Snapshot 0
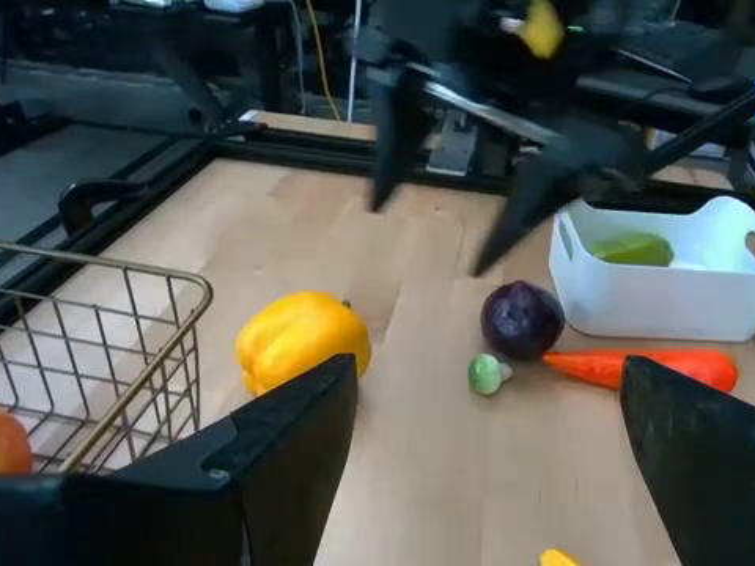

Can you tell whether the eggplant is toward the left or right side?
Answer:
right
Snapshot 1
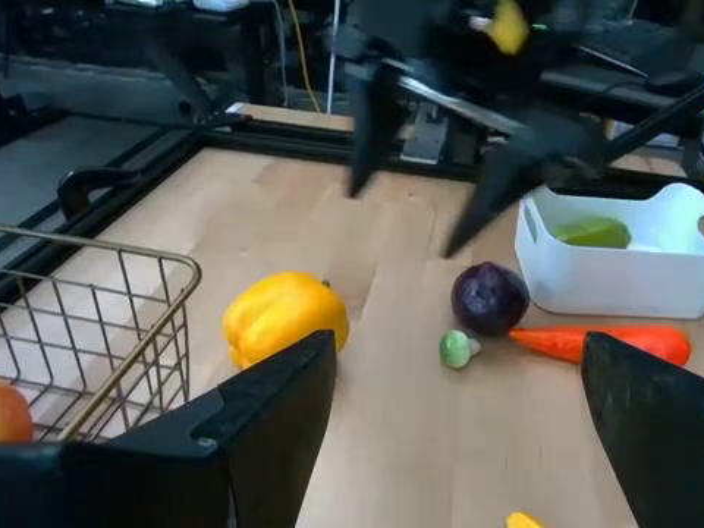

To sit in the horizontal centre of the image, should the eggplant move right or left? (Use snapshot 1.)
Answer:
left
